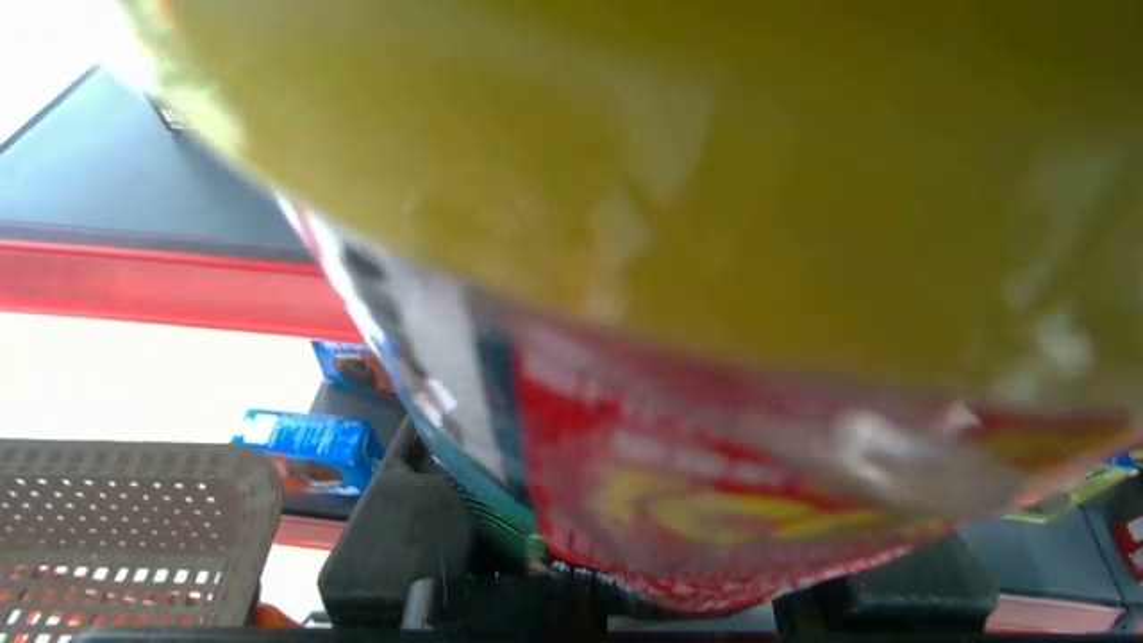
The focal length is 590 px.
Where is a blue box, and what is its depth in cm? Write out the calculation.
Location: (324, 447)
Edge pixels: (304, 491), (310, 415)
Size in pixels = sqrt((310 - 304)^2 + (491 - 415)^2) = 76 px
Actual size ≈ 7.2 cm
Depth = focal length * actual size / size in pixels = 590 * 7.2 / 76 = 55.9 cm
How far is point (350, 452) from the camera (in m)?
0.52
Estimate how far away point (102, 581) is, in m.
0.29
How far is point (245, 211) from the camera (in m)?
0.29
